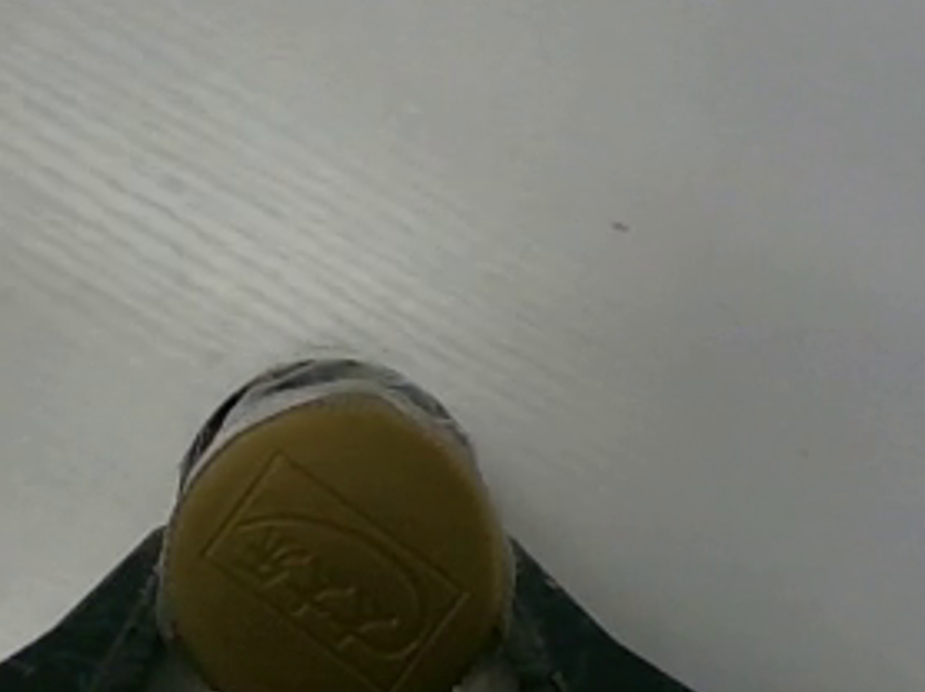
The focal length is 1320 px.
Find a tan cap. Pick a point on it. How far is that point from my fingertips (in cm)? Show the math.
Where the fingertips would meet: at (331, 558), depth ≈ 14.9 cm
Tan cap: at (337, 573), depth ≈ 10.4 cm
Forward = object depth − fingertip depth = 10.4 − 14.9 = -4.5 cm
Right of the fingertips ≈ 0.0 cm
Down from the fingertips ≈ -0.5 cm
Straight-line distance = √(forward² + right² + down²) = √((-4.5)² + 0.0² + (-0.5)²) = 4.5 cm
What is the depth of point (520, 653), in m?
0.10
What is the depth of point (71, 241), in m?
0.26
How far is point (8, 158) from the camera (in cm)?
26.0
